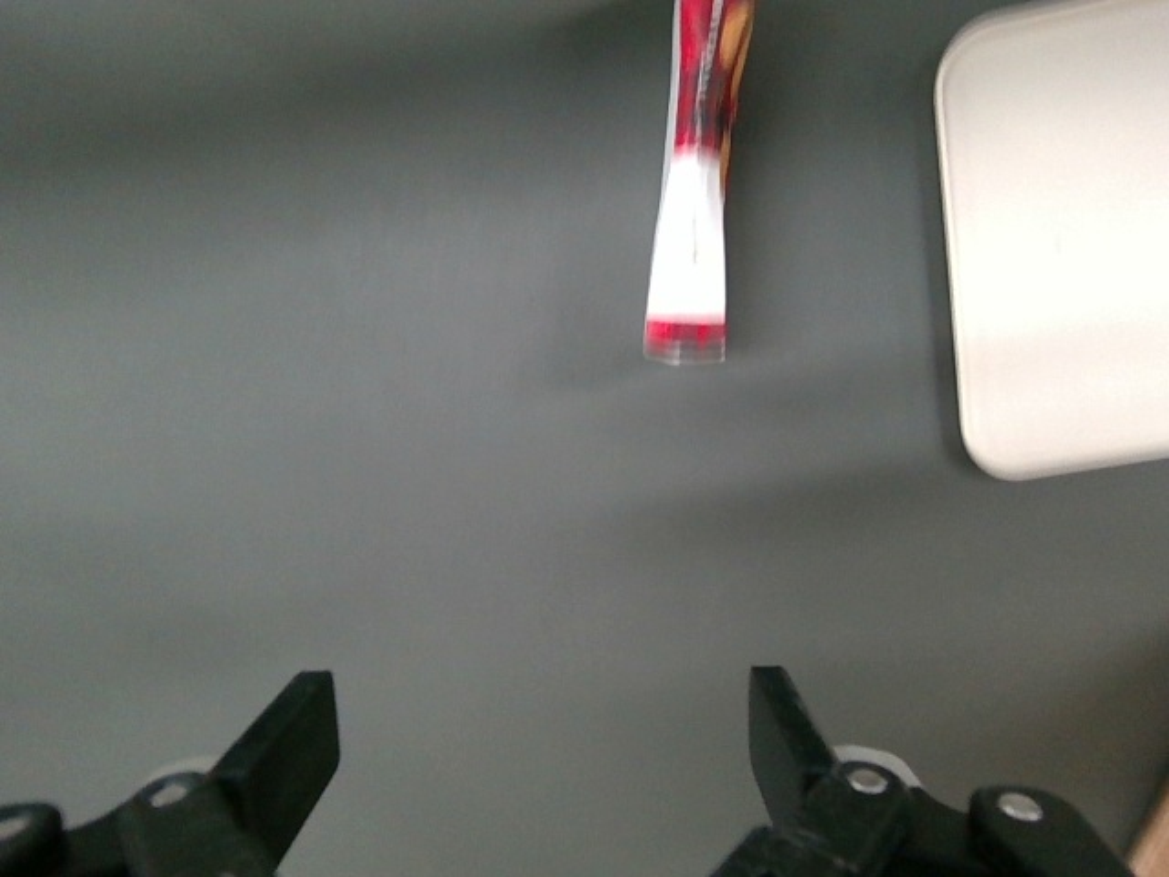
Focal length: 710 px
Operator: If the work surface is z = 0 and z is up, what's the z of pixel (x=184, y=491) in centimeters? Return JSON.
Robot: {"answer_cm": 0.0}
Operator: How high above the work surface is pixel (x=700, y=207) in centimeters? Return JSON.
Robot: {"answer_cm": 10.5}
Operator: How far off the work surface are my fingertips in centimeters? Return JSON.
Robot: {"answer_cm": 30.6}
